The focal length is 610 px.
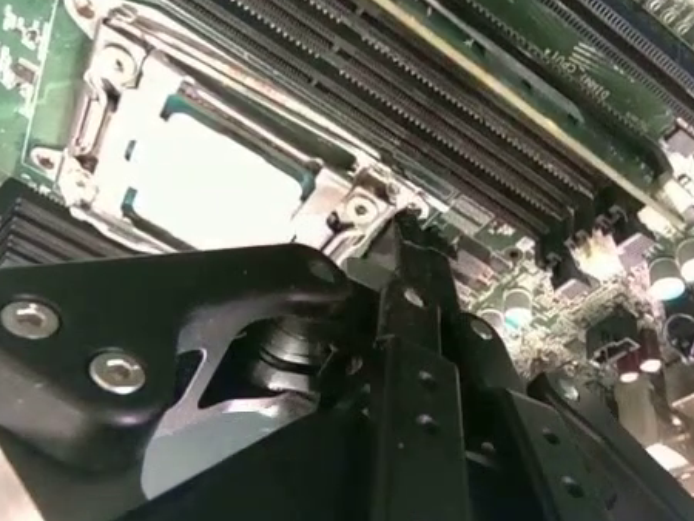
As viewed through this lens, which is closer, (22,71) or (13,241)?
(22,71)

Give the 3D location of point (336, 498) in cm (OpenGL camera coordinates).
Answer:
(-0.1, -2.8, -7.1)

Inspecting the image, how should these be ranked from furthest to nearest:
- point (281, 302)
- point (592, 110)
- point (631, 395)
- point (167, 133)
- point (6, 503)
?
point (631, 395) → point (167, 133) → point (592, 110) → point (281, 302) → point (6, 503)

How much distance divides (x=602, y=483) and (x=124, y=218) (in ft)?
0.493

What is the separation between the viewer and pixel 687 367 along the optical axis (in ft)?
0.594

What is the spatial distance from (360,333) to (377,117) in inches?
2.25

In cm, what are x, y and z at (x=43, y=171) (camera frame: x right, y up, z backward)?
(-9.2, 2.7, -18.9)

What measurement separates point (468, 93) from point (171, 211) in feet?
0.294

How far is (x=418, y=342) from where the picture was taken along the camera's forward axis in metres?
0.108

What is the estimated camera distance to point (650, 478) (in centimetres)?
9.6

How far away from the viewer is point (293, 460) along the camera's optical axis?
74 millimetres

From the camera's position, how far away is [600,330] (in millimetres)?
181

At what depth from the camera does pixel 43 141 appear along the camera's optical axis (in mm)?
180

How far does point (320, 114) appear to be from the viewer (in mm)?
152

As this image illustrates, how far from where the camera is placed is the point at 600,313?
0.592ft

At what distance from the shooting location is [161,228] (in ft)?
0.606

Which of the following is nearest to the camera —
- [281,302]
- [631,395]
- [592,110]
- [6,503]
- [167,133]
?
[6,503]

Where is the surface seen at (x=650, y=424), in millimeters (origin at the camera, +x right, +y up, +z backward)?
(92, -50, -180)

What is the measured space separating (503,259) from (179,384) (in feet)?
0.359

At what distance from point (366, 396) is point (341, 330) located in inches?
1.12

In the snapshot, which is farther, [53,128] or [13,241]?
[13,241]

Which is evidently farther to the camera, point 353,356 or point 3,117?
point 3,117

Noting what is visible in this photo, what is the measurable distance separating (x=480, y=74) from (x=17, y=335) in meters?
0.080
